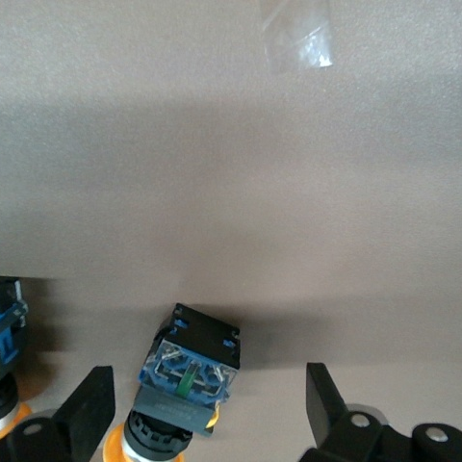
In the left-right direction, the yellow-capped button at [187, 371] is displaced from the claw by 0.3 inches left.
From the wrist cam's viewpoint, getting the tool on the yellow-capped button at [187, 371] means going up.
